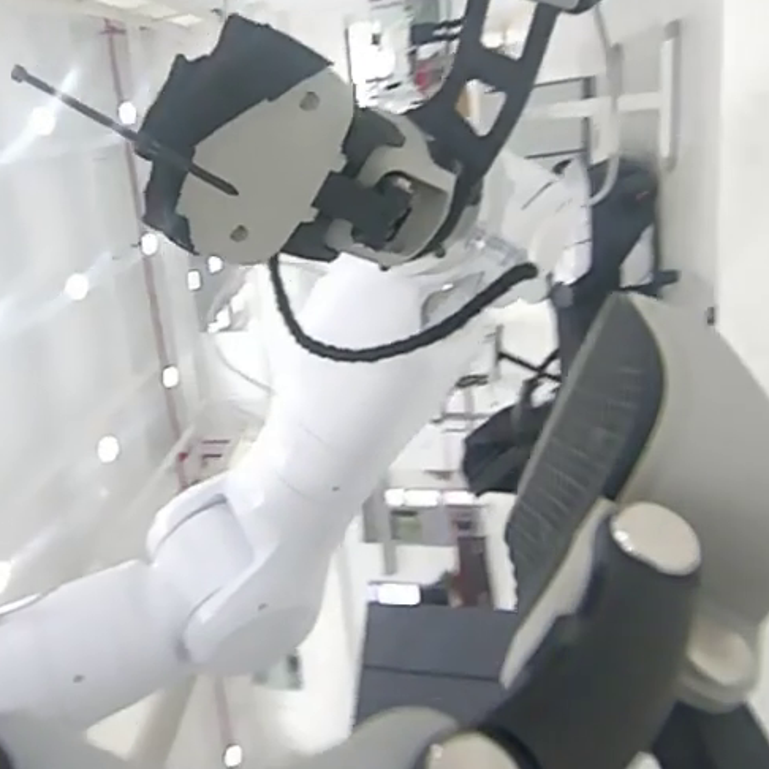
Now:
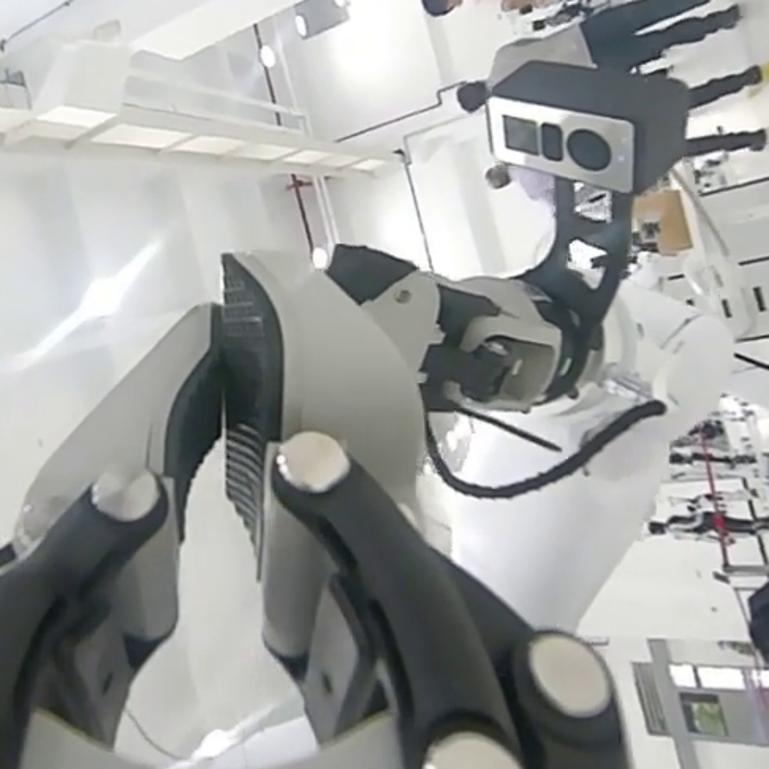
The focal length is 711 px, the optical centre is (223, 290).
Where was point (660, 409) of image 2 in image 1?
[533, 272]
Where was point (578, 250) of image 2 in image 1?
[474, 90]
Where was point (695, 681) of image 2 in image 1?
[402, 500]
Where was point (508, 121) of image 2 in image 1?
out of view
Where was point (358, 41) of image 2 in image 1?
out of view
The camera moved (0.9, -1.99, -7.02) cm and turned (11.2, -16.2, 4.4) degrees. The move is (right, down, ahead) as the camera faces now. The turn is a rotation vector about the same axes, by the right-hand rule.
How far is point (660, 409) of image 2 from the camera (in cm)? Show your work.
Same point in image 1: (533, 272)
Lens distortion: small
Without the rotation = (533, 272) rotated by (-11.2, 16.2, -4.4) degrees = (824, 385)
Parallax in x = 824 − 660 = 164 px
Pixels from centre = 824 − 223 = 601 px
Depth = (focal length × move right − pixels from centre × move ahead) ÷ parallax = (711 × 0.9 − 601 × (-7.02)) ÷ 164 = (639.9 − (-4219.02)) ÷ 164 = 4858.92 ÷ 164 = 29.6 cm
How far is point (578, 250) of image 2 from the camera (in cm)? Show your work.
Same point in image 1: (474, 90)
Lens distortion: small
Without the rotation = (474, 90) rotated by (-11.2, 16.2, -4.4) degrees = (702, 187)
Parallax in x = 702 − 578 = 124 px
Pixels from centre = 702 − 223 = 479 px
Depth = (focal length × move right − pixels from centre × move ahead) ÷ parallax = (711 × 0.9 − 479 × (-7.02)) ÷ 124 = (639.9 − (-3362.58)) ÷ 124 = 4002.48 ÷ 124 = 32.3 cm
